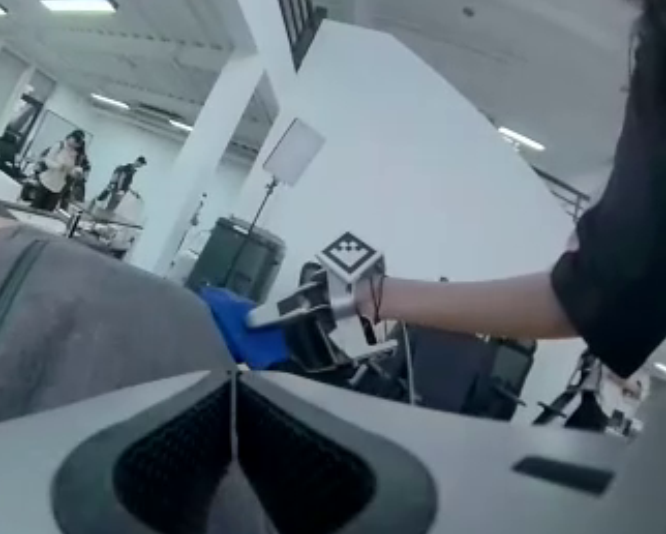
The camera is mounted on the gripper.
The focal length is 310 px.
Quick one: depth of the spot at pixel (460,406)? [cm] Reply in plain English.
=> The spot at pixel (460,406) lies at roughly 202.2 cm from the camera.
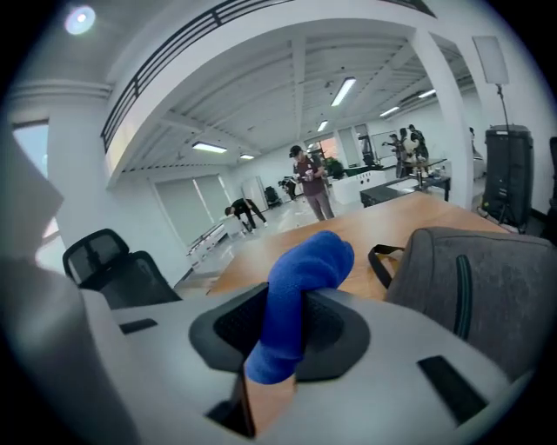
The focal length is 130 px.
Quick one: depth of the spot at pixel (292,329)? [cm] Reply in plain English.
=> The spot at pixel (292,329) lies at roughly 8.3 cm from the camera.
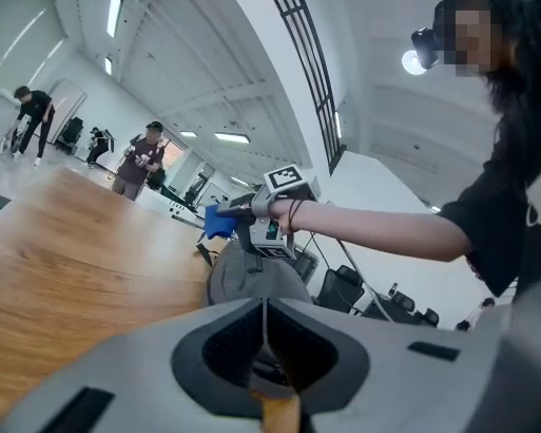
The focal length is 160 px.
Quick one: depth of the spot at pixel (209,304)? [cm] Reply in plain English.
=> The spot at pixel (209,304) lies at roughly 22.4 cm from the camera.
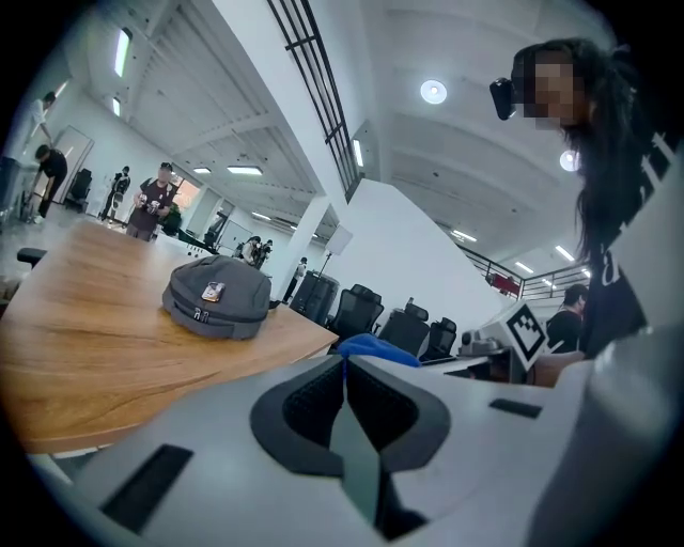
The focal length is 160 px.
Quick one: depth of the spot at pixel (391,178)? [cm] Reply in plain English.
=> The spot at pixel (391,178) lies at roughly 491.6 cm from the camera.
